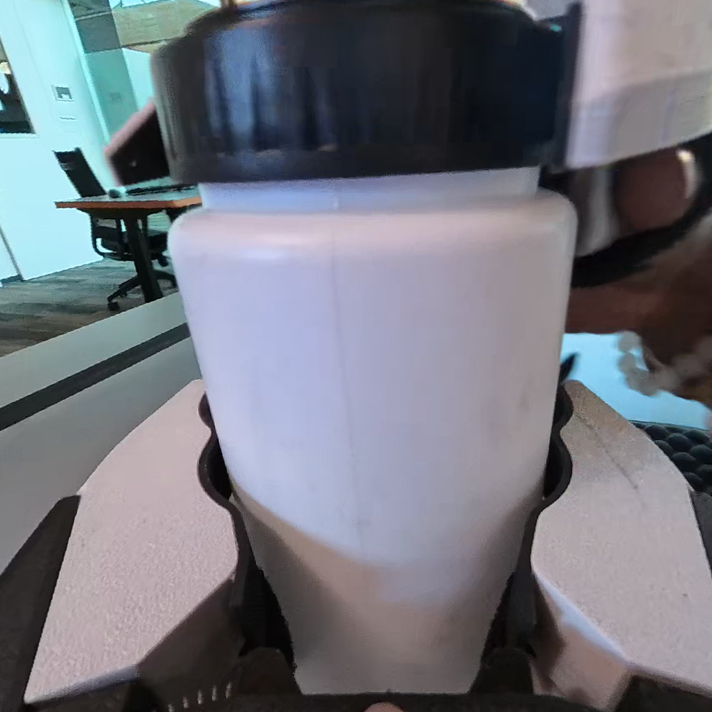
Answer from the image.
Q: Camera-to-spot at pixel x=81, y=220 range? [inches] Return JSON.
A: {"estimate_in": 204.5}
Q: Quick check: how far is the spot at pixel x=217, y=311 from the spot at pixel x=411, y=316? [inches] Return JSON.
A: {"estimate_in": 1.1}
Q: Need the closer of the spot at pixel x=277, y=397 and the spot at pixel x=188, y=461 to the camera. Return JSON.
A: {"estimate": "spot at pixel x=277, y=397"}
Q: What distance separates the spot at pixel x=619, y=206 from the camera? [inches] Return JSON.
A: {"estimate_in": 3.1}
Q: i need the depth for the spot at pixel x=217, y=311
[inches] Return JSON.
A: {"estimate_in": 2.8}
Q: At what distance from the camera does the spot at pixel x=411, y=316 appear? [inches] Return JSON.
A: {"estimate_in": 2.5}
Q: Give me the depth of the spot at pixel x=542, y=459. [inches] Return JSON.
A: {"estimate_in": 3.4}
